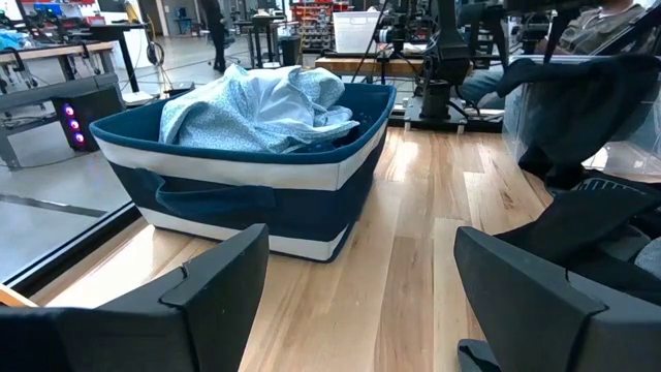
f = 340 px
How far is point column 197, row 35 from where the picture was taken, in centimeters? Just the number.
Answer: 464.9
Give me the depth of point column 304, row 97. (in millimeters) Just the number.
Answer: 376
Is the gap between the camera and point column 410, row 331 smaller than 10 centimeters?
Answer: no
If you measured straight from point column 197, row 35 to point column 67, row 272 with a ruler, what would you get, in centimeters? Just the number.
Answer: 512.4
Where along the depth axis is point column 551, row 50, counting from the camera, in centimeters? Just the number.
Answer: 46.4
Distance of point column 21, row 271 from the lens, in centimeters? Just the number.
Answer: 30.8
